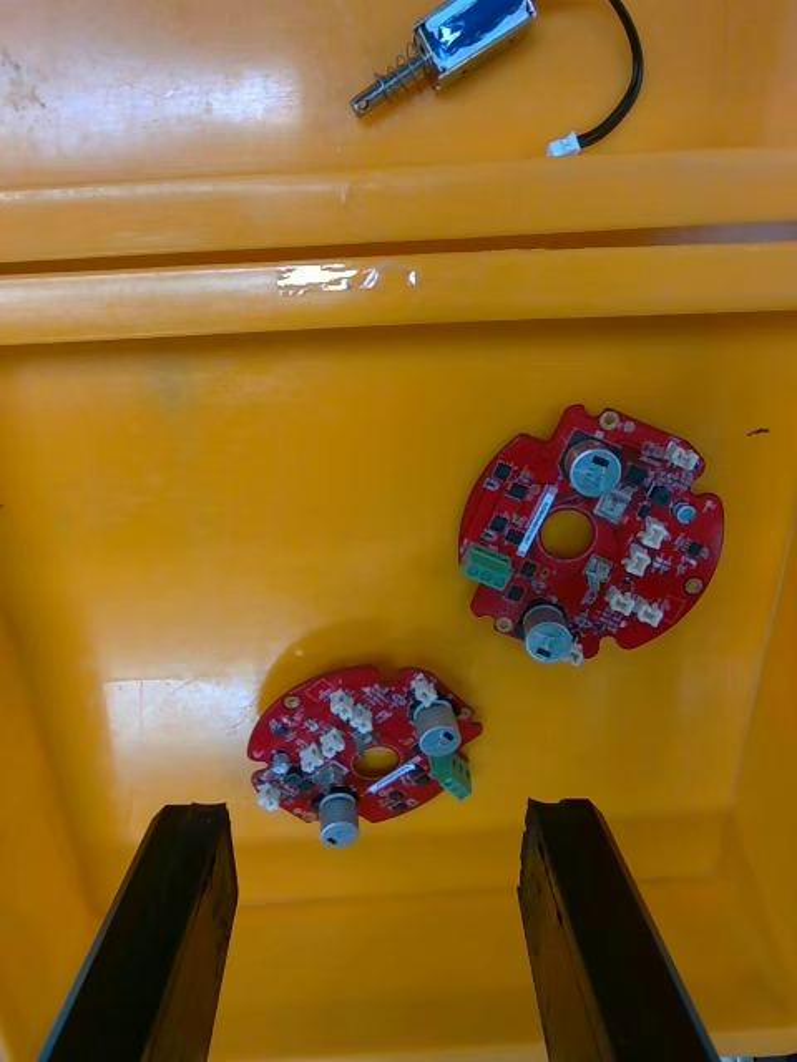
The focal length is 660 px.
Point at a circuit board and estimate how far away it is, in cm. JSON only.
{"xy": [651, 551], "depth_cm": 22.9}
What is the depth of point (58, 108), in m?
0.19
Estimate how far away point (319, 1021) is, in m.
0.27
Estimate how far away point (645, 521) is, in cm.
22.7
